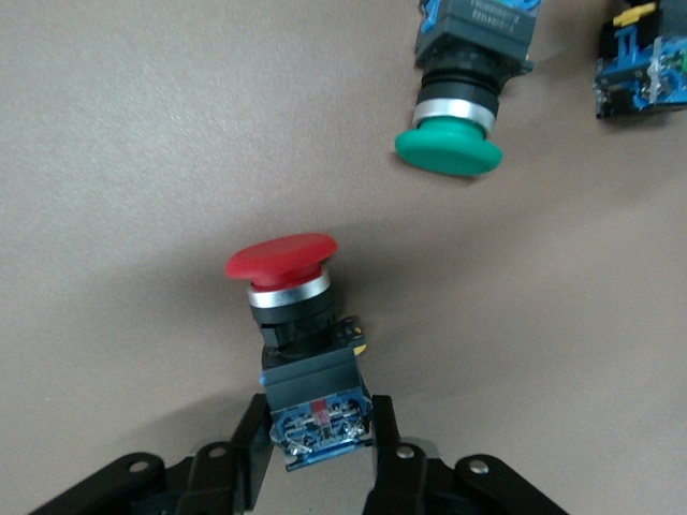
Input: Let me know the depth of the red button at pixel [293, 341].
Output: It's roughly 138 mm from the lens.
Input: Distance of the spot at [400, 84] from the lens?
Output: About 161 mm.
Input: how far between the spot at [73, 407] and the red button at pixel [293, 341]
Output: 88 mm
Input: please estimate depth for the spot at [535, 120]
Output: Roughly 174 mm.
